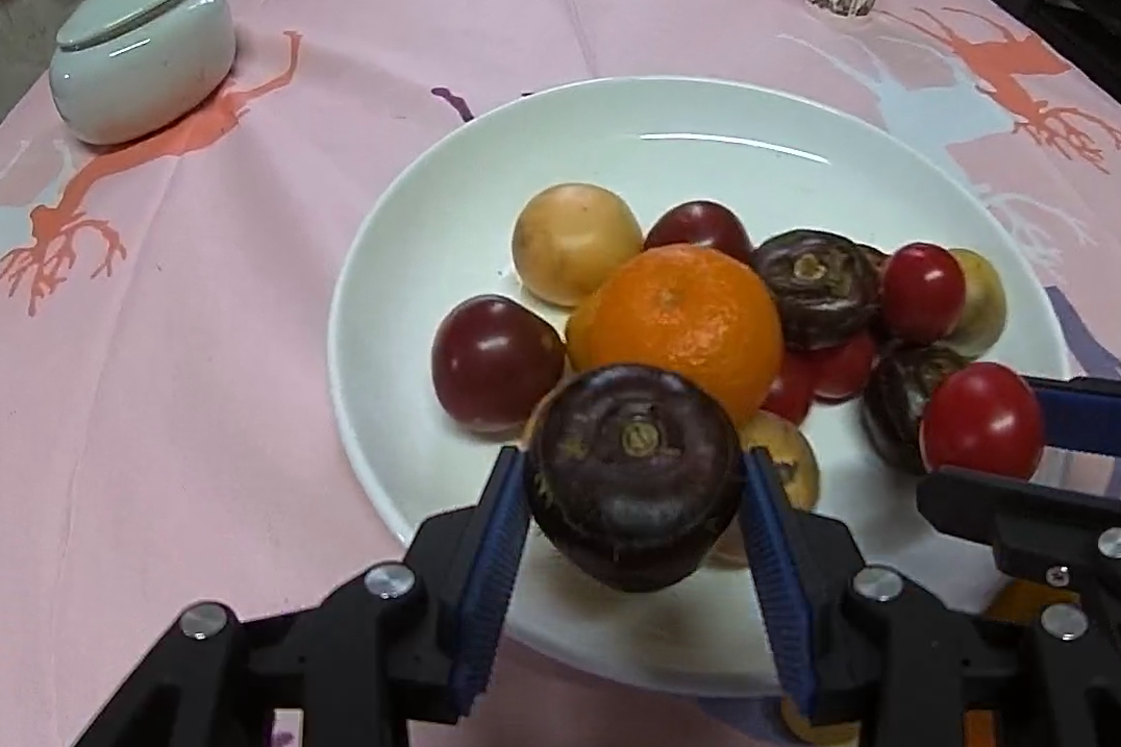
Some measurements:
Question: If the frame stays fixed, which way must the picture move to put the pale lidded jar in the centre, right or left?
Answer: Right.

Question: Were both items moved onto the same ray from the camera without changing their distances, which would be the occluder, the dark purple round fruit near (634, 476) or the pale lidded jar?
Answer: The dark purple round fruit.

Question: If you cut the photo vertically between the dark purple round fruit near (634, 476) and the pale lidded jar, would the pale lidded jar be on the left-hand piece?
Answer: Yes.

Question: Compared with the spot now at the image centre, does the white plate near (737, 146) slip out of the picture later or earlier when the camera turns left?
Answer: Earlier.

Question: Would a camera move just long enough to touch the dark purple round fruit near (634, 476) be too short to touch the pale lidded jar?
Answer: Yes.

